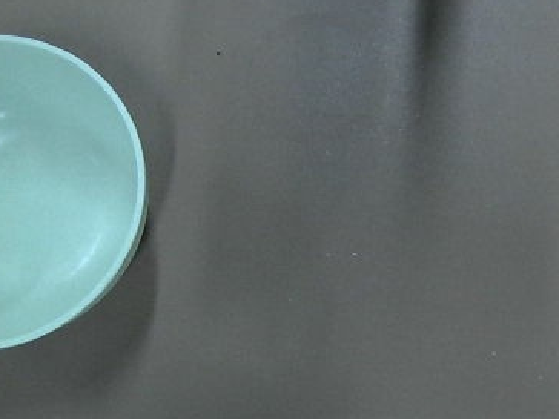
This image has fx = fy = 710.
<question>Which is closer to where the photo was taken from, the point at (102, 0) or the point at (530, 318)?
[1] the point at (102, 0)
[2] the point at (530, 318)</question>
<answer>[2] the point at (530, 318)</answer>
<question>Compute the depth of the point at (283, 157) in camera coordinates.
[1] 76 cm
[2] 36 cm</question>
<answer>[2] 36 cm</answer>
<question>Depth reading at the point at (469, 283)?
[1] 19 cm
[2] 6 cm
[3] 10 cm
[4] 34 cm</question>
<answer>[4] 34 cm</answer>
